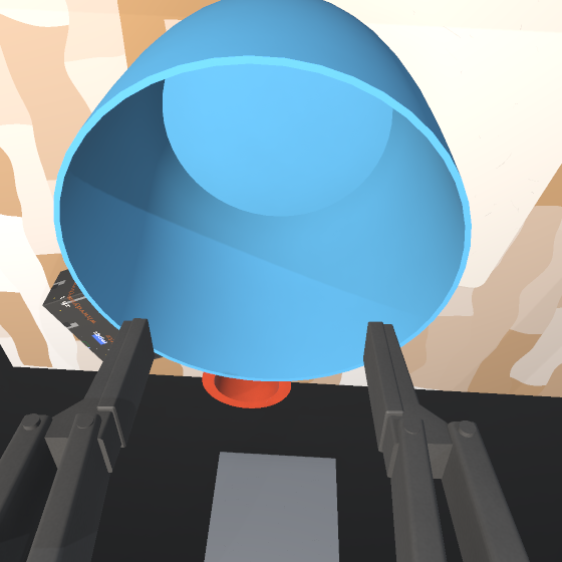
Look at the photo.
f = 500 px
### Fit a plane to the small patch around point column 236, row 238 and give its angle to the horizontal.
79°

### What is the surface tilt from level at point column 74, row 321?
0°

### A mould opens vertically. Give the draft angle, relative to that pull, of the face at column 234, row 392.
1°

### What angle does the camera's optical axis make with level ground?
46°

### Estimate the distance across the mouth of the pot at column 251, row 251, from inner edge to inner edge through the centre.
21.6 centimetres

